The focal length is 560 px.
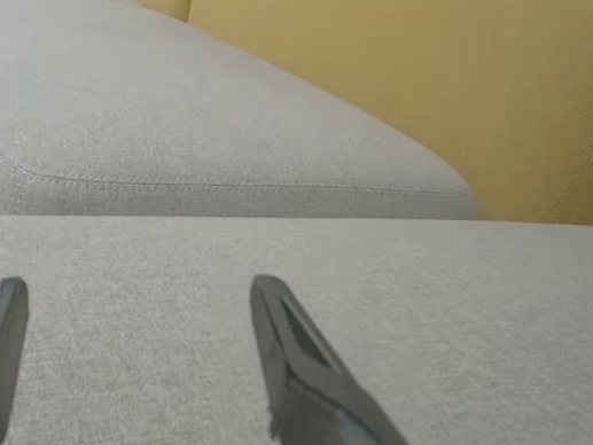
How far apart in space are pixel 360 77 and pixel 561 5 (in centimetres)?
30.0

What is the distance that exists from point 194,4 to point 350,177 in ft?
3.476

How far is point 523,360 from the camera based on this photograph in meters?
0.255

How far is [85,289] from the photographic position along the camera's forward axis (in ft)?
0.705

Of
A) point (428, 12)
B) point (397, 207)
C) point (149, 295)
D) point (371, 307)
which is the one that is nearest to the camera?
point (149, 295)

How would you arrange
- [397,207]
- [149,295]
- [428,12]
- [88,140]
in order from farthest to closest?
[428,12]
[397,207]
[88,140]
[149,295]

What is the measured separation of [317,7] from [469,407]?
929 mm

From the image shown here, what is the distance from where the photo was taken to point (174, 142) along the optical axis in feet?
1.650

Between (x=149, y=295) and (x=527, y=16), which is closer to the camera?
(x=149, y=295)

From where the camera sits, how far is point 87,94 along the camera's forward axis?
21.09 inches

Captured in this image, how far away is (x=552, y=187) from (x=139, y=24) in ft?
2.316

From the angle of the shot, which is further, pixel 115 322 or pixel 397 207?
pixel 397 207

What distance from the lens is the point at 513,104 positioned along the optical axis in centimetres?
72.9

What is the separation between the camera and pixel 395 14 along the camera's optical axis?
0.880 m

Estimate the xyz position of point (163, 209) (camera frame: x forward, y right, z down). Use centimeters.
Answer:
(46.3, -11.0, -1.2)

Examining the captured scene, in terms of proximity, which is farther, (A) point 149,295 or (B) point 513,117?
(B) point 513,117

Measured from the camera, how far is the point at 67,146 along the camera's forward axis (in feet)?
1.459

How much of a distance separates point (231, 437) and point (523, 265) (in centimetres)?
25.6

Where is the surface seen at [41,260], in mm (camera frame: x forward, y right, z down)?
(229, -110, 16)

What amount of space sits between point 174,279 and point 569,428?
155mm

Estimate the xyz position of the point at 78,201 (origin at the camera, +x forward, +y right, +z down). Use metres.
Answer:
(0.417, -0.168, -0.018)

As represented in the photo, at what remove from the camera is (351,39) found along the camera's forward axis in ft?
3.122

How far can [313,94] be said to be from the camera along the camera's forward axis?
78.6cm
